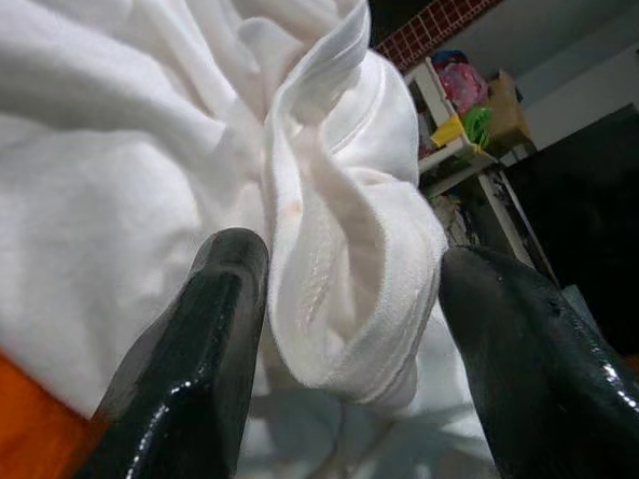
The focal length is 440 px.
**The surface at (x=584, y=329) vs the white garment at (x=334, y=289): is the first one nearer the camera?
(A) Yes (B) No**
A

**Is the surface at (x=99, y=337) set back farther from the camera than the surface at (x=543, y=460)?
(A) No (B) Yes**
B

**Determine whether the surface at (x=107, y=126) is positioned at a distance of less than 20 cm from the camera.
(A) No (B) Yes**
B

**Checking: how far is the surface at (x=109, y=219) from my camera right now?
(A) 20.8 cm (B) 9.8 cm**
B

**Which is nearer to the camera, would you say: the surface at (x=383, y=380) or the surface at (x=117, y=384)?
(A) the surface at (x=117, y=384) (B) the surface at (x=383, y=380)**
A

